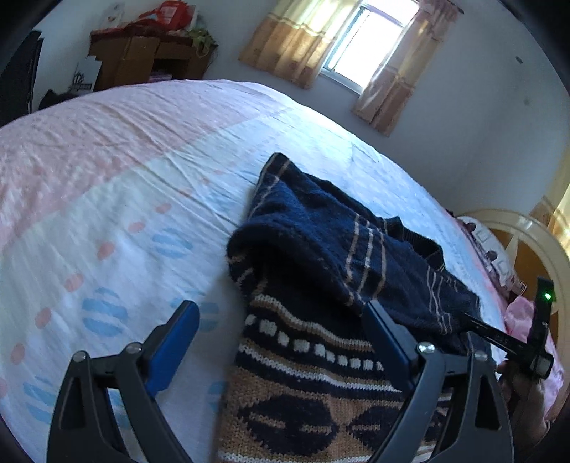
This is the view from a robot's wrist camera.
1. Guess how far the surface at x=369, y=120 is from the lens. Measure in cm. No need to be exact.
161 centimeters.
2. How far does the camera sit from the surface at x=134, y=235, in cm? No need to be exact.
The depth is 13 centimeters.
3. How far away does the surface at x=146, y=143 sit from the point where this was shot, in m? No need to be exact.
Roughly 0.20 meters.
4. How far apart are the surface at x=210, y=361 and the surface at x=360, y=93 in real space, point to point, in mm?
Approximately 2191 millimeters.
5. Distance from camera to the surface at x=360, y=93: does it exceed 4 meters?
no
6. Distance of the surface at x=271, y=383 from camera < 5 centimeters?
no
